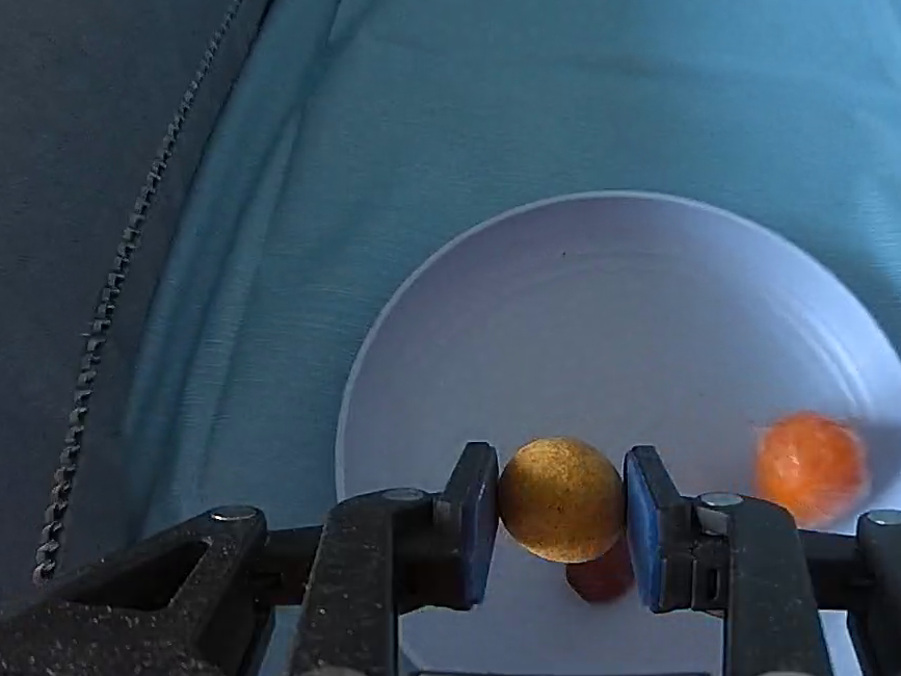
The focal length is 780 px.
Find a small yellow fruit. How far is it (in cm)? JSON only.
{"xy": [561, 498], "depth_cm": 13.1}
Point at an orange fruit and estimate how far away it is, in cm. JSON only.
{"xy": [815, 470], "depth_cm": 22.6}
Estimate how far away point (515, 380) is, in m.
0.26
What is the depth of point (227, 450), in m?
0.23
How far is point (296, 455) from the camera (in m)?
0.23
